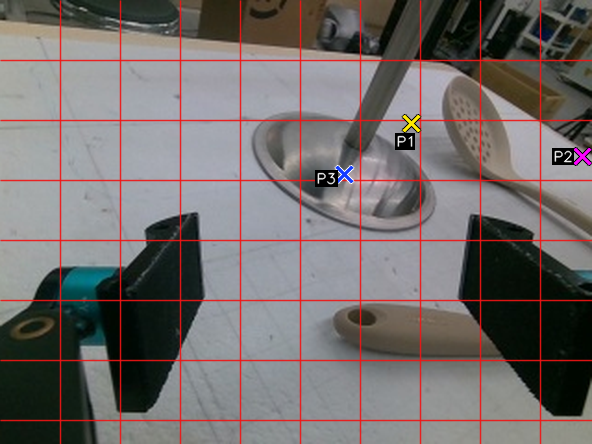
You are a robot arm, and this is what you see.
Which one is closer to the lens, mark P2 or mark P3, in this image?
Mark P3
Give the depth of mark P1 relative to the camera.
427 mm
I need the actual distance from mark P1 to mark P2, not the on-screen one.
284 mm
